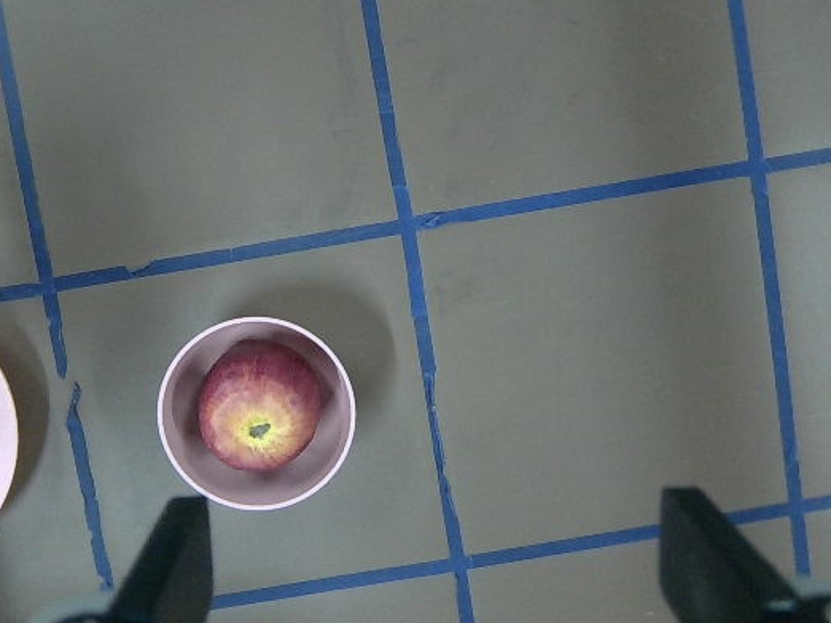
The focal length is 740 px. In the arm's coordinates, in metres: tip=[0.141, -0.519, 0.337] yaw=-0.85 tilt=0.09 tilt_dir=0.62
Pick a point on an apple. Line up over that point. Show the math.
Apple: at (261, 399)
Going straight down, the gripper lands at: (394, 321)
Gap right in the picture ~ -0.081 m
Gap up in the picture ~ -0.038 m
Picture right, in the arm's axes = (cos(yaw), sin(yaw)) = (cos(-0.85), sin(-0.85)) = (0.660, -0.751)
Picture up, in the arm's axes = (-sin(yaw), cos(yaw)) = (0.751, 0.660)
Move = gap right * picture right + gap up * picture up = -0.081 * (0.660, -0.751) + (-0.038) * (0.751, 0.660) = (-0.082, 0.036) m
Goal = tip + move = (0.141, -0.519) + (-0.082, 0.036) = (0.059, -0.483) m
Length of the move = sqrt((-0.082)**2 + 0.036**2) = 0.090 m
Lined up to begin with (within 0.02 m)? 0.090 >= 0.02, so no
